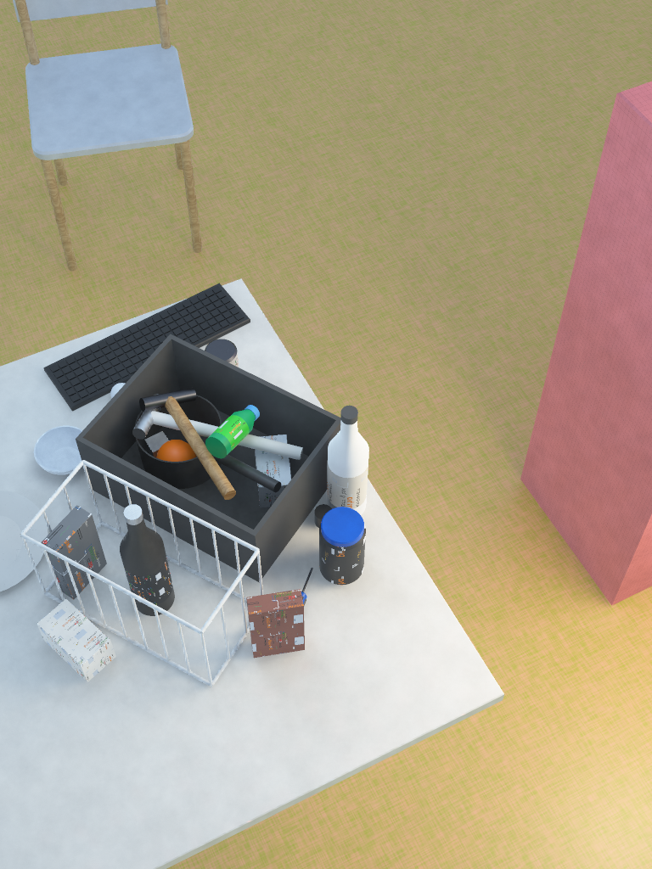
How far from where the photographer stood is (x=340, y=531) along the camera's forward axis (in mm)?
2075

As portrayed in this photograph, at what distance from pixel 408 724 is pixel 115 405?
2.645 feet

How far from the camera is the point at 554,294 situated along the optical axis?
347.1 cm

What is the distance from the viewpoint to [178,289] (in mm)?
3478

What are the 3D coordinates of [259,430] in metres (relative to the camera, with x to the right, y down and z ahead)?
(-0.136, -0.008, 2.387)

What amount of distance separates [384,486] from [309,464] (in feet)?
3.126

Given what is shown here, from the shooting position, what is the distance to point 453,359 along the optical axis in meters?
3.325

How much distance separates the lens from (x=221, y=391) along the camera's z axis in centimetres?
235.6

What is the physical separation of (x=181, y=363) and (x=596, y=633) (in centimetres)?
122.6

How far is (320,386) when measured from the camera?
3.267m

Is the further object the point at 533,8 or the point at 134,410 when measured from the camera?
the point at 533,8

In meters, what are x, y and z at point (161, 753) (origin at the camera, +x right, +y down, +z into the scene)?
(-0.281, 0.544, 1.997)

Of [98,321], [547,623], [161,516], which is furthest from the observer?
[98,321]

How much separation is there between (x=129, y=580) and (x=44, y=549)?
16.5 centimetres

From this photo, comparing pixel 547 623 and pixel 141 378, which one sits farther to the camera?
pixel 547 623

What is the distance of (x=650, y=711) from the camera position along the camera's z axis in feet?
8.900

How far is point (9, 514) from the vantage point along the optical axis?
2.266m
